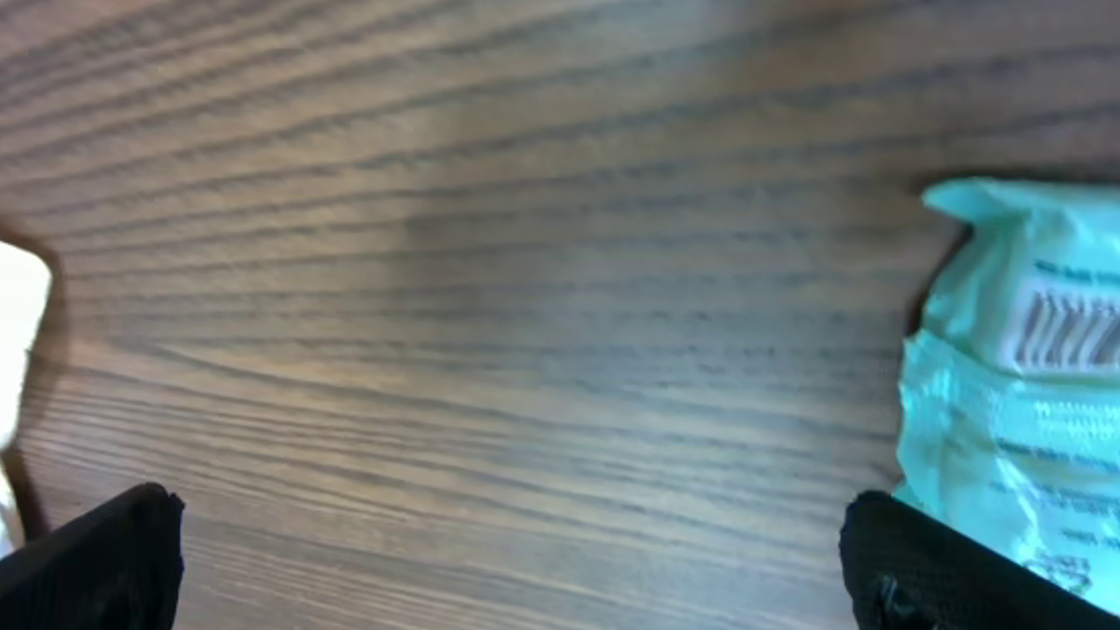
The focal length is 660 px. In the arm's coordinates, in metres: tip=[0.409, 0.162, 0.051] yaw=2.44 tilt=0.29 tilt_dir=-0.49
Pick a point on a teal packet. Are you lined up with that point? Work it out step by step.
Teal packet: at (1042, 383)
Where the gripper would land: (601, 326)
Offset right in the picture: about 0.074 m
Offset up in the picture: about 0.013 m (measured in the arm's xy plane; from this camera angle, the point appears below the landing spot)
Picture right, in the arm's axes = (cos(yaw), sin(yaw)) = (cos(2.44), sin(2.44)) = (-0.764, 0.645)
Picture up, in the arm's axes = (-sin(yaw), cos(yaw)) = (-0.645, -0.764)
Move = offset right * picture right + offset up * picture up = 0.074 * (-0.764, 0.645) + 0.013 * (-0.645, -0.764) = (-0.065, 0.038) m
New position = tip + move = (0.409, 0.162) + (-0.065, 0.038) = (0.344, 0.200) m
Distance to move = sqrt((-0.065)^2 + 0.038^2) = 0.075 m
Lined up (within 0.02 m)? 0.075 >= 0.02, so no
